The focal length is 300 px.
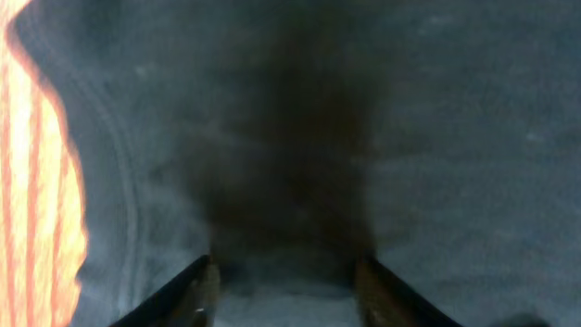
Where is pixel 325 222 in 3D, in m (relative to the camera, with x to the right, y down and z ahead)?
(0.010, 0.017, 0.088)

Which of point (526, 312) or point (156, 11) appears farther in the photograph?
point (526, 312)

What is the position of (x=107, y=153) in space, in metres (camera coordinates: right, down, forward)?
(-0.055, -0.003, 0.088)

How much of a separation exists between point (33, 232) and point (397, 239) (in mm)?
127

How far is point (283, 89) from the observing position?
0.245 feet

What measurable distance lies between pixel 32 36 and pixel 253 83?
0.195 ft

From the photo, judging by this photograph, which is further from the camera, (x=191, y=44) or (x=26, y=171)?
(x=26, y=171)

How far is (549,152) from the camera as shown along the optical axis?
2.88 inches

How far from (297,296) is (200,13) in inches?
3.52

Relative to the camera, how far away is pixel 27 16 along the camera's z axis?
75 millimetres

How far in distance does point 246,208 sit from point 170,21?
0.05 metres

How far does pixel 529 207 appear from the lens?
7.9cm

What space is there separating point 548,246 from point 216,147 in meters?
0.10

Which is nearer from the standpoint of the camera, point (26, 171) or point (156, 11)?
point (156, 11)

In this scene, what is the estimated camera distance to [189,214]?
93mm

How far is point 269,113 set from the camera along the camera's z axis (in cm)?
7.7

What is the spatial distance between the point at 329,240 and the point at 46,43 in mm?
94

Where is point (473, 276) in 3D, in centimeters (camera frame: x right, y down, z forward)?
(5.5, 3.4, 9.0)

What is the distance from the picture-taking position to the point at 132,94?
79mm

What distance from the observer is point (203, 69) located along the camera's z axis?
75 millimetres

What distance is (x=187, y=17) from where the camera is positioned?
0.230 feet
